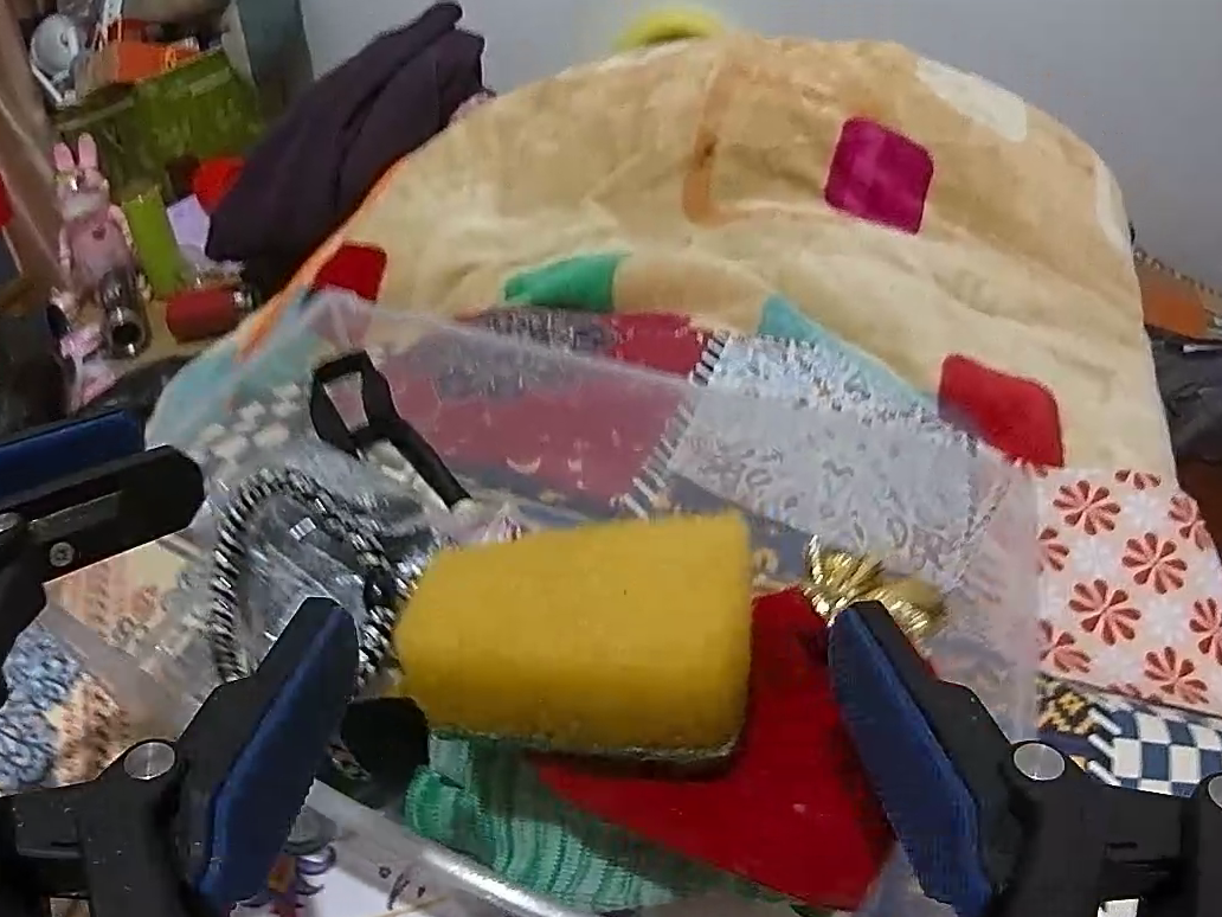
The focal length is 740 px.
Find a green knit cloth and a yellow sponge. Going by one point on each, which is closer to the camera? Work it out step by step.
Green knit cloth: at (475, 794), depth: about 15.8 cm
Yellow sponge: at (599, 639), depth: about 11.9 cm
Depths: 11.9 < 15.8
Closer to the camera: yellow sponge
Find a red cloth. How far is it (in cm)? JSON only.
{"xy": [790, 815], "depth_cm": 11.1}
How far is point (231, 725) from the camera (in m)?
0.079
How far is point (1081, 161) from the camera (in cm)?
54.5
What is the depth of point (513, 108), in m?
0.695
